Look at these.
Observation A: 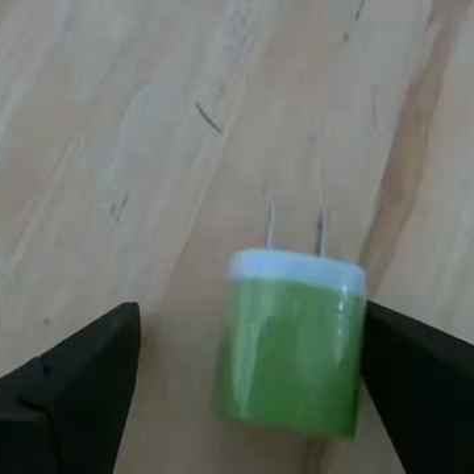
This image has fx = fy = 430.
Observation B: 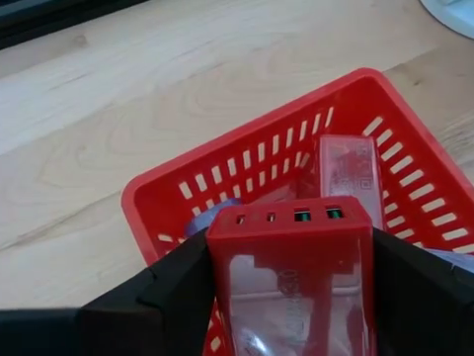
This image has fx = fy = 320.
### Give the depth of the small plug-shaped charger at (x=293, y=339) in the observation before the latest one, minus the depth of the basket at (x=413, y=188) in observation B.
-4.2cm.

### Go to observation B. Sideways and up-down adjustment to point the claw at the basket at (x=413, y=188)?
Right 5.5cm, then up 0.7cm.

